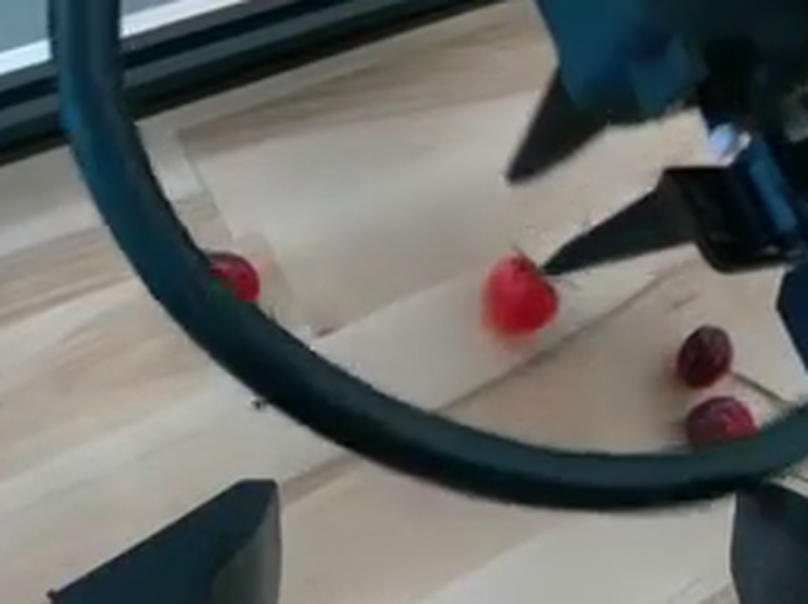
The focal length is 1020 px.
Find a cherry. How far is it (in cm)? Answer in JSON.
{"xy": [518, 292], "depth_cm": 33.5}
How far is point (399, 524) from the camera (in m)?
0.311
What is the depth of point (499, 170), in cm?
37.0
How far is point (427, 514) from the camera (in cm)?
31.5
